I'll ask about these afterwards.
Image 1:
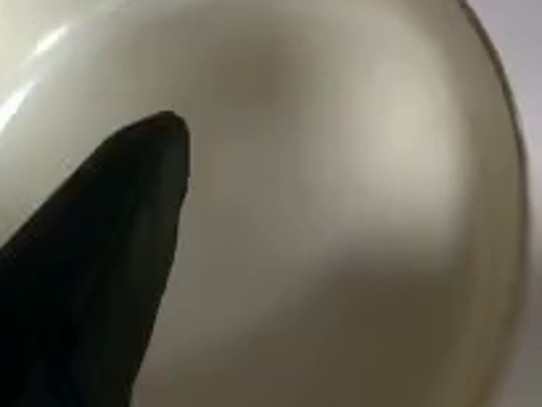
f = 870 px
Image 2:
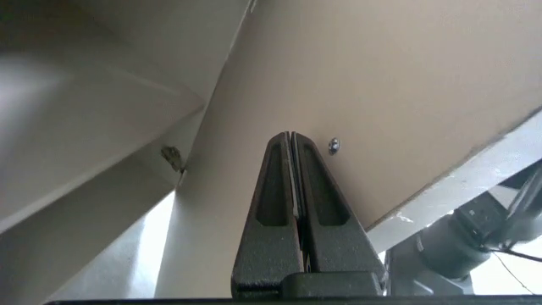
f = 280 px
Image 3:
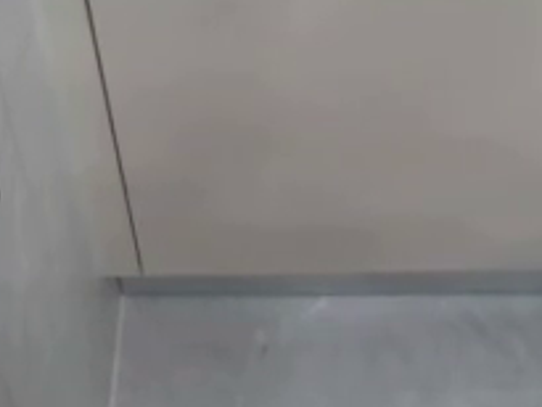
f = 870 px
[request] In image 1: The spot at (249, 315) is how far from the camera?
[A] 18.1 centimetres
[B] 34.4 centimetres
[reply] A
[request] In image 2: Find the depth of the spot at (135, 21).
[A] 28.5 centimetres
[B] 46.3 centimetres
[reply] B
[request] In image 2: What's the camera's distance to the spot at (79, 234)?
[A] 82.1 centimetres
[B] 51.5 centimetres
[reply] B
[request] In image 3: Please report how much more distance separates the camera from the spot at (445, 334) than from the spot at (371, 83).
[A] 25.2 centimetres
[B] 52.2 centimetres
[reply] A
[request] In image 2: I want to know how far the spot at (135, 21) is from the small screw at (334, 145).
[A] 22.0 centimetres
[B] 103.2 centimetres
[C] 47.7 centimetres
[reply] C
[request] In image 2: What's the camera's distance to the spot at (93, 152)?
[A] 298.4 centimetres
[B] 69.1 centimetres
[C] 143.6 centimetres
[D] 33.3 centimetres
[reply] D
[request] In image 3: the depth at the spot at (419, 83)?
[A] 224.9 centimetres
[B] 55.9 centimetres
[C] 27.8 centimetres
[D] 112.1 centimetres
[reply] B
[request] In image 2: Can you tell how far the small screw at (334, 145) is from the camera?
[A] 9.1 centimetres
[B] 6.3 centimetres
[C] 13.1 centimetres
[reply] C
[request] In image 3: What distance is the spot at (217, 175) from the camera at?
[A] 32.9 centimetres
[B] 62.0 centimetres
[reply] B
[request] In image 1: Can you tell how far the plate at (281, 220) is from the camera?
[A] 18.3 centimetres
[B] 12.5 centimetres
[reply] A
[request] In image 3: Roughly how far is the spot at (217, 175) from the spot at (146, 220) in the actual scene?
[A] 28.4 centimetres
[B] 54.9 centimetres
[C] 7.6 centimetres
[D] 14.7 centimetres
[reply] C
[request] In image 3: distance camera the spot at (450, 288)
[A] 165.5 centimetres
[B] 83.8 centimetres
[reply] B
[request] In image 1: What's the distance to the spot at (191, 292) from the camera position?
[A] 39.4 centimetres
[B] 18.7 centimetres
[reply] B
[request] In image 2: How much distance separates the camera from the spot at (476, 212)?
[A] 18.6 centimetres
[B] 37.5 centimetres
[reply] B
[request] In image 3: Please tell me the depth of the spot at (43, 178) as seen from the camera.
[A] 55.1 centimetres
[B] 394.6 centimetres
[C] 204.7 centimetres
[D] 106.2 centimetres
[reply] A
